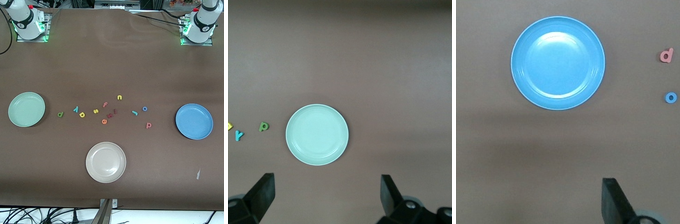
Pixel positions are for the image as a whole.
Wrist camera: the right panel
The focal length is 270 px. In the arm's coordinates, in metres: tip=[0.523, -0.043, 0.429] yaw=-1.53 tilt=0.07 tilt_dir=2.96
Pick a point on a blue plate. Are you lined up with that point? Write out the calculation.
Blue plate: at (557, 62)
Where the gripper would land: (538, 81)
Gap right in the image ≈ 0.043 m
Gap up in the image ≈ 0.039 m
Image right, in the arm's axes = (cos(yaw), sin(yaw)) = (cos(-1.53), sin(-1.53)) = (0.041, -0.999)
Image up, in the arm's axes = (-sin(yaw), cos(yaw)) = (0.999, 0.041)
Move = gap right × image right + gap up × image up = 0.043 × (0.041, -0.999) + 0.039 × (0.999, 0.041) = (0.041, -0.041) m
Goal = tip + move = (0.523, -0.043) + (0.041, -0.041) = (0.564, -0.084) m
Length of the move = √(0.041² + (-0.041)²) = 0.058 m
Lined up (within 0.02 m)? 0.058 ≥ 0.02, so no
